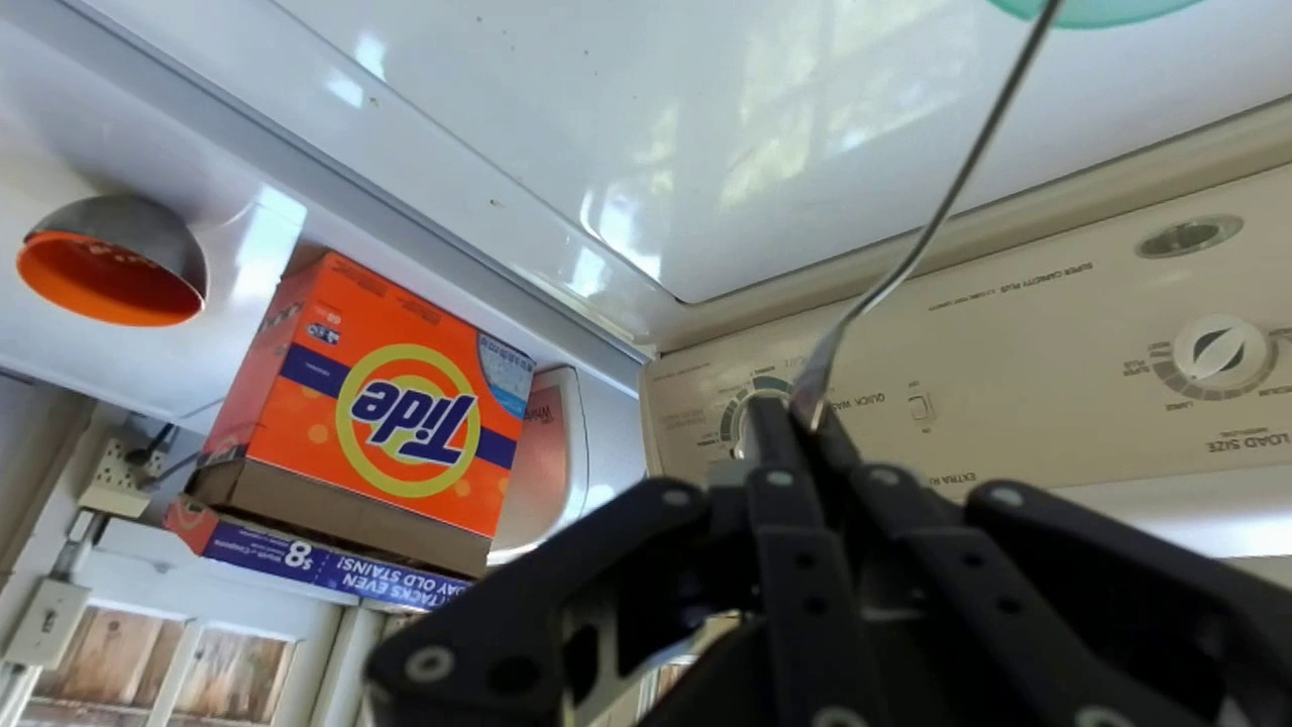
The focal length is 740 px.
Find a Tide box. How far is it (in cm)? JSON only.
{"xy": [374, 405], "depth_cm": 61.0}
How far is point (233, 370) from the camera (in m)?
0.872
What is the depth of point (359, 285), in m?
0.619
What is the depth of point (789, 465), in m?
0.133
